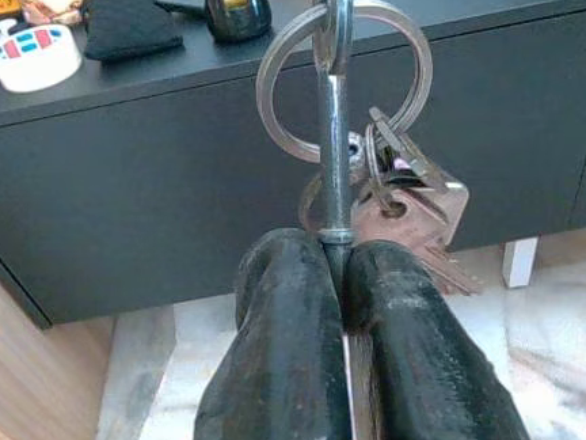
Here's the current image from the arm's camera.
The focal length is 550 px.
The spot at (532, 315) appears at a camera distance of 36.5 inches.
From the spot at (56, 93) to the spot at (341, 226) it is 22.4 inches.
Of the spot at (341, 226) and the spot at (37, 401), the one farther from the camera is the spot at (37, 401).
